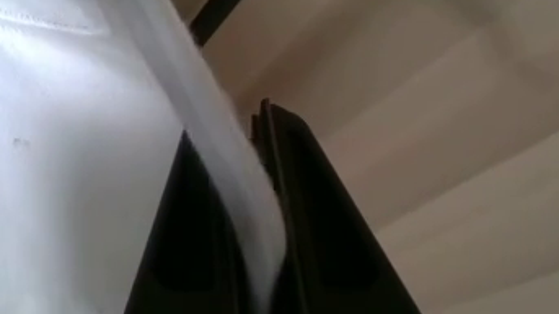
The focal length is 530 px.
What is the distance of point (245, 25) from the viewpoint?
693 millimetres

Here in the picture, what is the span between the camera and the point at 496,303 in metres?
0.772

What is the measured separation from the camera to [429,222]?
74.4cm

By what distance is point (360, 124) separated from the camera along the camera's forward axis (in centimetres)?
70.3

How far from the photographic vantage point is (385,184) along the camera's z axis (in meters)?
0.741
